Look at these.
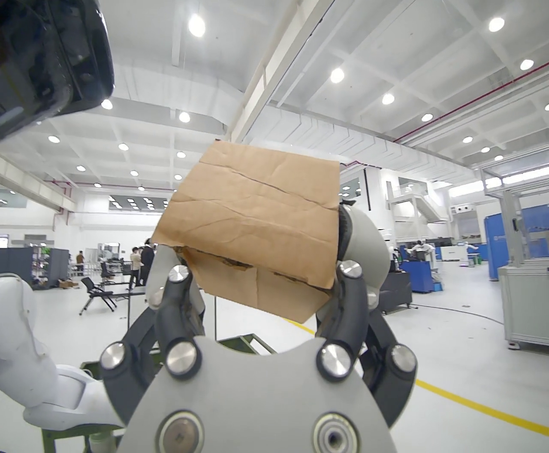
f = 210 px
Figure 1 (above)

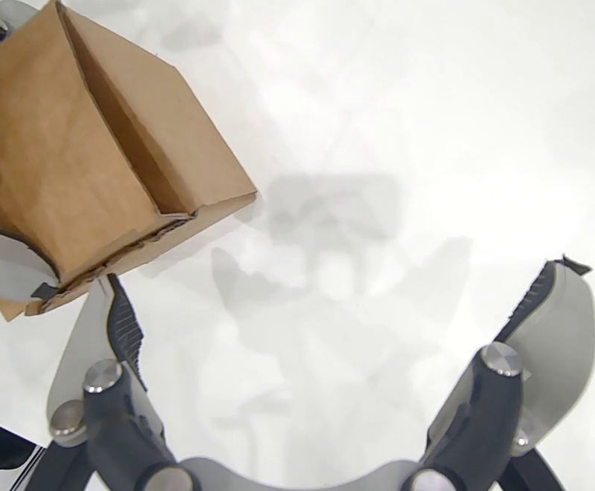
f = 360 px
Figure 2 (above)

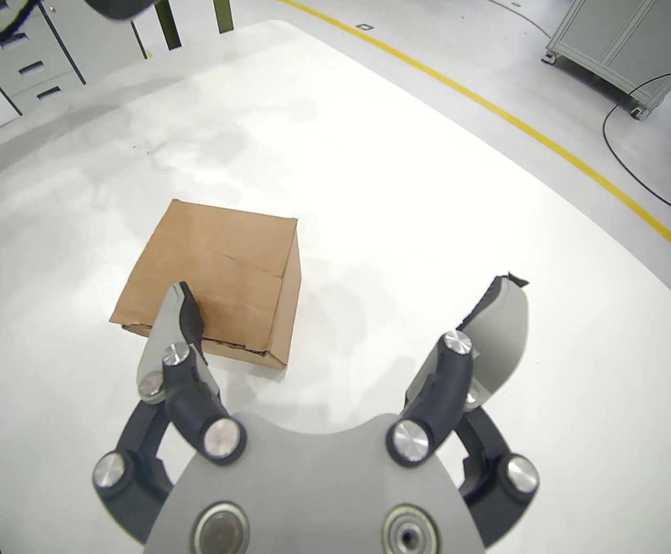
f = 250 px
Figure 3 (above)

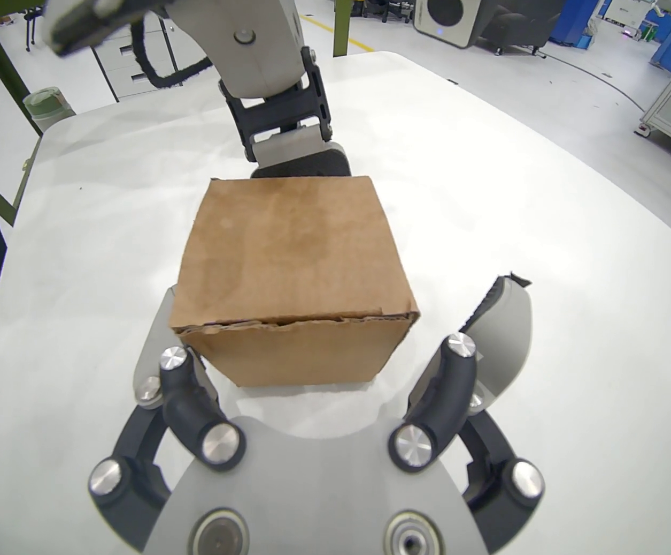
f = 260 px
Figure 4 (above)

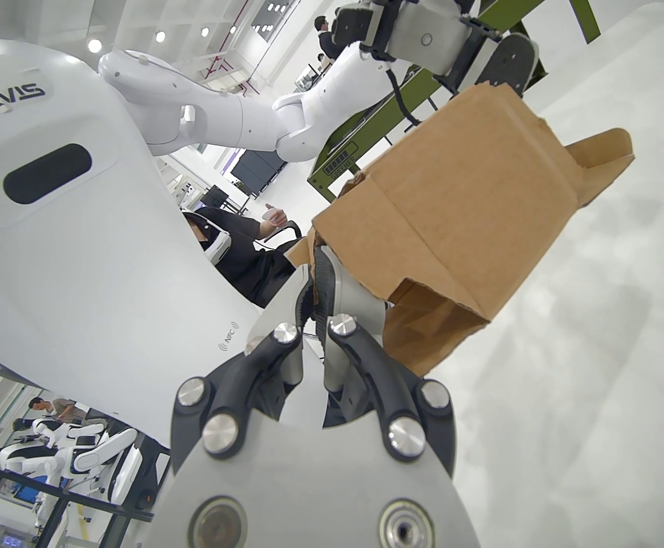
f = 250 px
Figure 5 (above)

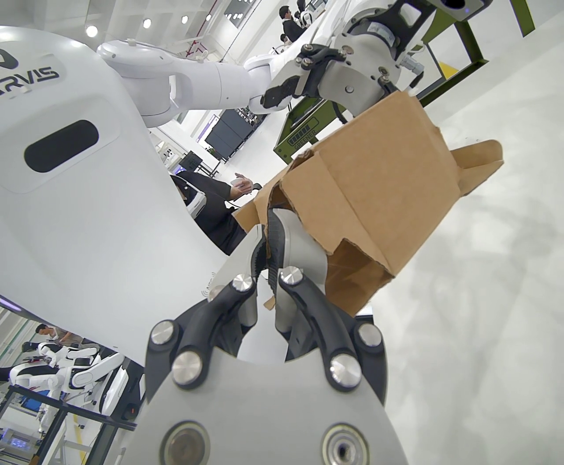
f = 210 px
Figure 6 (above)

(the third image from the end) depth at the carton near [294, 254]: 0.09 m
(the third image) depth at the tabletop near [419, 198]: 0.27 m
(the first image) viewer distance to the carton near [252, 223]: 0.09 m
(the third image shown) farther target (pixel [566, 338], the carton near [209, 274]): pixel [566, 338]
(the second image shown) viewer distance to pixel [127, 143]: 0.11 m
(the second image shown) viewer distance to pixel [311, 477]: 0.23 m
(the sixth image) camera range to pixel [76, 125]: 0.18 m
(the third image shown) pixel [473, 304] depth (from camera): 0.22 m
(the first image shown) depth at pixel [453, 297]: 3.67 m
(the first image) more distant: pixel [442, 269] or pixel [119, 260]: pixel [119, 260]
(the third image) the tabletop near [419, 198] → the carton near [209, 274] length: 0.23 m
